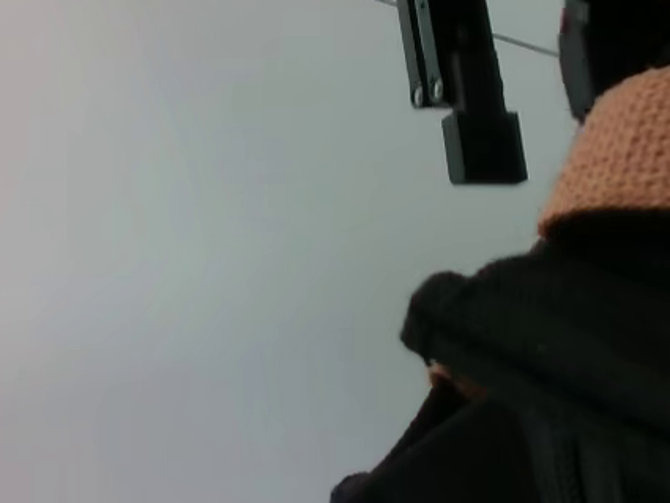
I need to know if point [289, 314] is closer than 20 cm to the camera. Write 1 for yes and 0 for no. 0
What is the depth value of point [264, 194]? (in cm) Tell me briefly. Depth: 52.1 cm.
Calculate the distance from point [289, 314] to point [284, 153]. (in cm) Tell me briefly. About 9.1 cm.
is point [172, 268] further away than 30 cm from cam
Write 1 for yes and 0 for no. 1
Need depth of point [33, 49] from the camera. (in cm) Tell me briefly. 54.7 cm from the camera.
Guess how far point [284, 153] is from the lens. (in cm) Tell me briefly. It's about 52.8 cm away.
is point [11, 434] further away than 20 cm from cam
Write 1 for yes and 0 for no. 1
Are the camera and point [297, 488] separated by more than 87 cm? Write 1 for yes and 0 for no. 0
